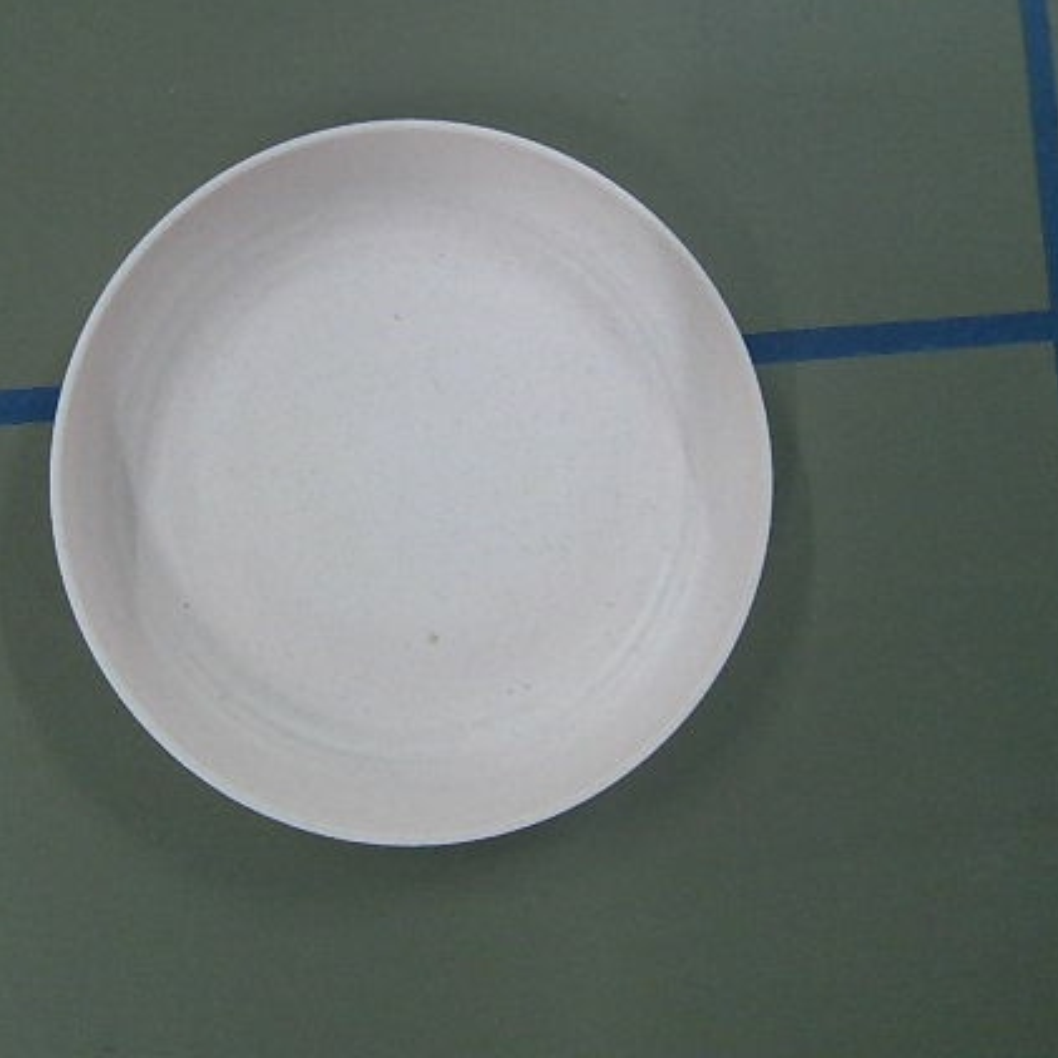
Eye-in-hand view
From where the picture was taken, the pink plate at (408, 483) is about 346mm away.
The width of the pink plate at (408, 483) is 203mm.
